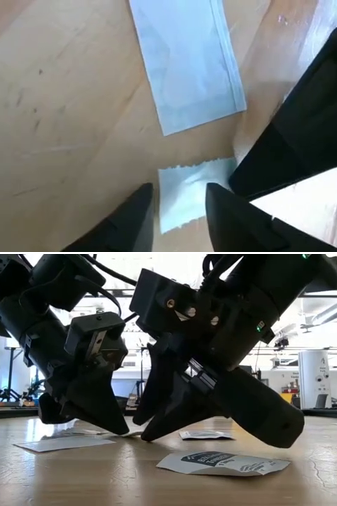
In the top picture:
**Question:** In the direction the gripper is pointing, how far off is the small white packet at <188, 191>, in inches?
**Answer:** 0.5

